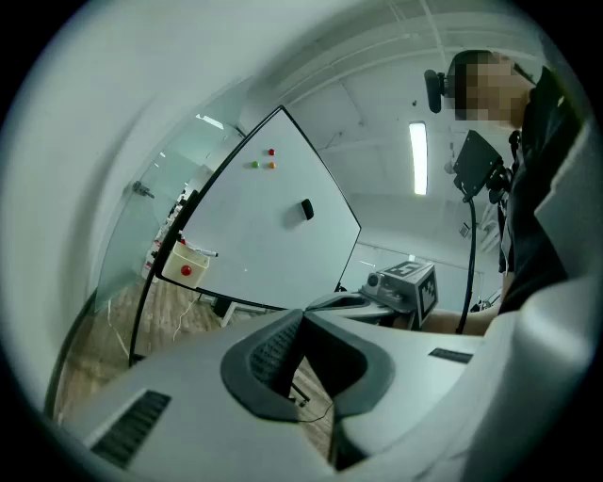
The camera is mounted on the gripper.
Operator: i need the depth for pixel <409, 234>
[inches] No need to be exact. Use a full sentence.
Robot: Pixel <409, 234> sits 114 in from the camera.
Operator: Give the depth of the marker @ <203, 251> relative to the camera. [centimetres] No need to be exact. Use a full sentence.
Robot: The marker @ <203, 251> has a depth from the camera of 44 cm.
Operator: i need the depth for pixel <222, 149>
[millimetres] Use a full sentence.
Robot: Measured from the camera, pixel <222, 149> is 1655 mm away.
